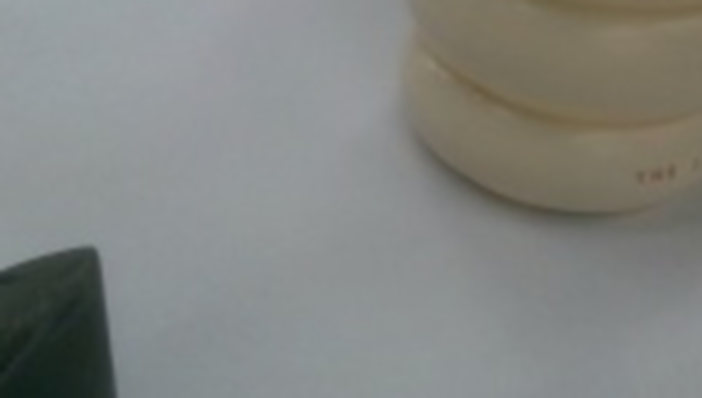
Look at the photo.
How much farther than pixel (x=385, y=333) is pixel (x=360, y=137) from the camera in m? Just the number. 0.053
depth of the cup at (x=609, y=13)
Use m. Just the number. 0.175
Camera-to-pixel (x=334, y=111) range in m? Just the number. 0.256
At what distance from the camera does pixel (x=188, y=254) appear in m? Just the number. 0.214
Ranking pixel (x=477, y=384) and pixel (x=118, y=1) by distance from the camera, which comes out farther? pixel (x=118, y=1)
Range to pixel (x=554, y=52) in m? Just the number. 0.182
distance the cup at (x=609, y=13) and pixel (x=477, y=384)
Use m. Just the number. 0.090
